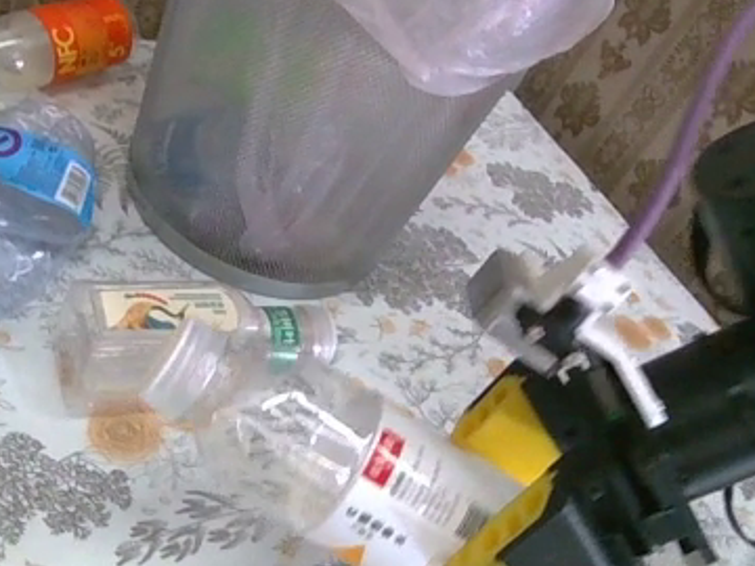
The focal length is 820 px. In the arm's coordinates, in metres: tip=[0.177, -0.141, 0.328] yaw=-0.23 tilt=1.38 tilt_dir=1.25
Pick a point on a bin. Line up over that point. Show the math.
Bin: at (288, 135)
Going straight down, the gripper lands: below the picture
Offset right in the picture: about 0.040 m
Offset up in the picture: about 0.360 m
Picture right, in the arm's axes = (cos(yaw), sin(yaw)) = (cos(-0.23), sin(-0.23)) = (0.974, -0.228)
Picture up, in the arm's axes = (-sin(yaw), cos(yaw)) = (0.228, 0.974)
Move = offset right * picture right + offset up * picture up = 0.040 * (0.974, -0.228) + 0.360 * (0.228, 0.974) = (0.121, 0.342) m
Goal = tip + move = (0.177, -0.141) + (0.121, 0.342) = (0.298, 0.201) m
Distance to move = sqrt(0.121^2 + 0.342^2) = 0.363 m
Already lined up (within 0.02 m)? 0.363 >= 0.02, so no
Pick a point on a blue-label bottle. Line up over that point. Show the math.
Blue-label bottle: at (15, 187)
Going straight down, the gripper lands: below the picture
Offset right in the picture: about -0.102 m
Offset up in the picture: about 0.346 m
Picture right, in the arm's axes = (cos(yaw), sin(yaw)) = (cos(-0.23), sin(-0.23)) = (0.974, -0.228)
Picture up, in the arm's axes = (-sin(yaw), cos(yaw)) = (0.228, 0.974)
Move = offset right * picture right + offset up * picture up = -0.102 * (0.974, -0.228) + 0.346 * (0.228, 0.974) = (-0.020, 0.360) m
Goal = tip + move = (0.177, -0.141) + (-0.020, 0.360) = (0.157, 0.219) m
Distance to move = sqrt((-0.020)^2 + 0.360^2) = 0.361 m
Already lined up (within 0.02 m)? 0.361 >= 0.02, so no
